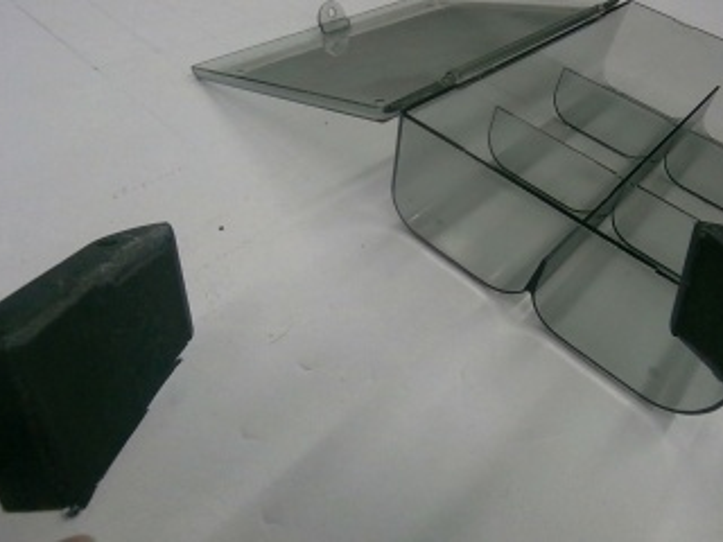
Query: What distance separates the point at (597, 184) from the camera? A rough figure will do. Write numbers in words.
Result: Twenty-one centimetres
Query: Depth estimate for the point at (690, 328), please. A rough figure will do. Write numbers in words.
Result: Eight centimetres
Query: Work out how far the point at (602, 242) is from the point at (597, 184). A rough figure will do. Write numbers in words.
Result: Ten centimetres
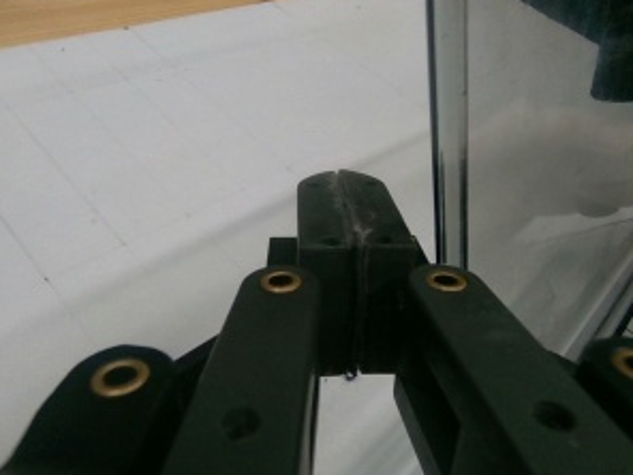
Query: What distance separates the point at (24, 345) from the camera? A rough figure will do. Write numbers in words.
Result: Fifteen centimetres
Query: Depth estimate for the point at (50, 80), please. A rough figure will do. Write numbers in words.
Result: Twenty-four centimetres
Query: Work out how far the point at (50, 80) is from the point at (150, 58). A rough figure will do. Write numbers in words.
Result: Six centimetres
